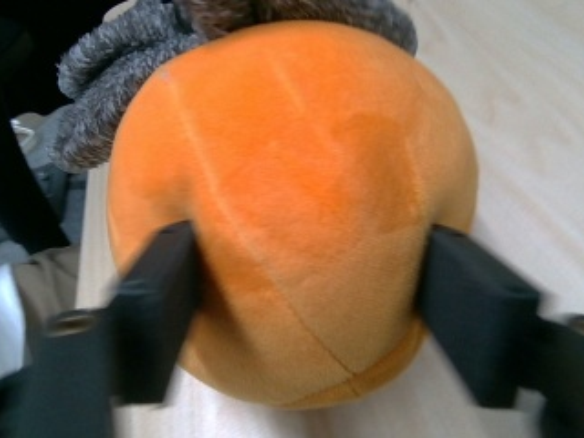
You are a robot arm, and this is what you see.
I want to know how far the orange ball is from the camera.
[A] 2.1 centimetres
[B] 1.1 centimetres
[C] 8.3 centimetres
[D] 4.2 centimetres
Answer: [C] 8.3 centimetres
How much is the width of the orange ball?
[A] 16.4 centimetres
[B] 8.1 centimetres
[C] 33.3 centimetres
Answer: [B] 8.1 centimetres
